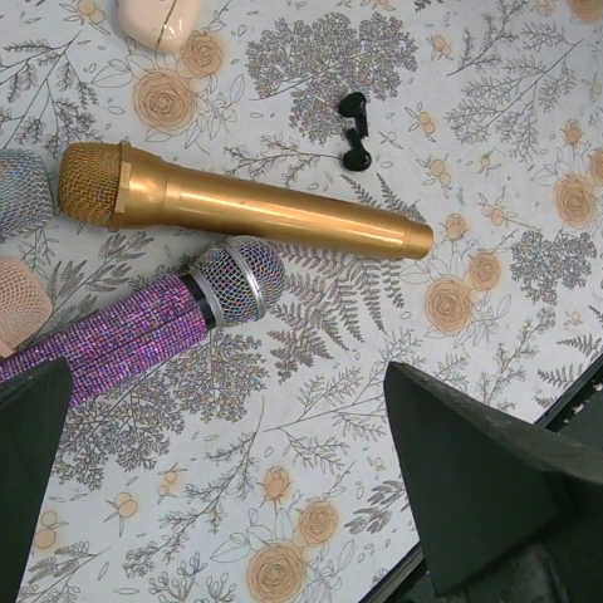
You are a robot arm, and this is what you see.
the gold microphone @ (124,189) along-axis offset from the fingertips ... 6 inches
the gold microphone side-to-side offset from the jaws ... Left: 2 inches
